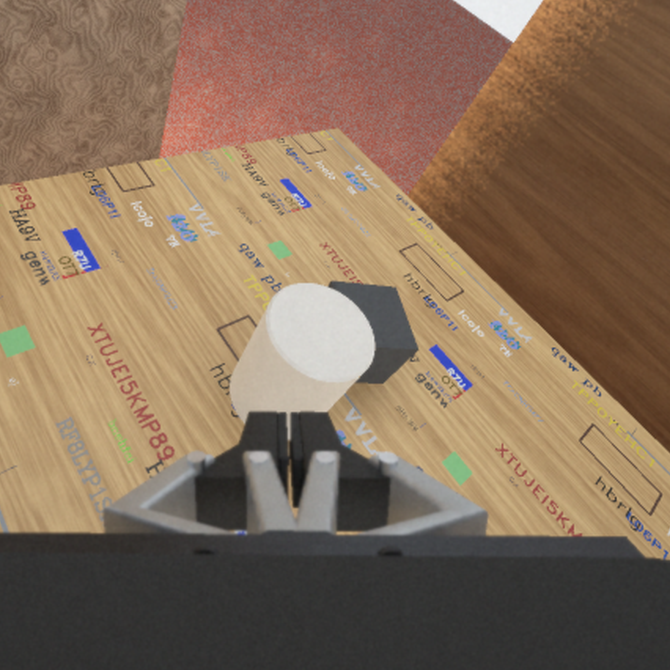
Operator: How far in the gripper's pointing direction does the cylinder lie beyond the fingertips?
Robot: 0.06 meters.
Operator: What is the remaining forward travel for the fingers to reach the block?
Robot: 0.12 meters.
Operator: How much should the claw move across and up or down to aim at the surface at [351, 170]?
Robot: Right: 0.07 meters / up: 0.07 meters.
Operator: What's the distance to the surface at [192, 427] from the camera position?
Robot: 0.24 meters.
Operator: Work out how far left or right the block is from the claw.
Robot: Right: 0.06 meters.
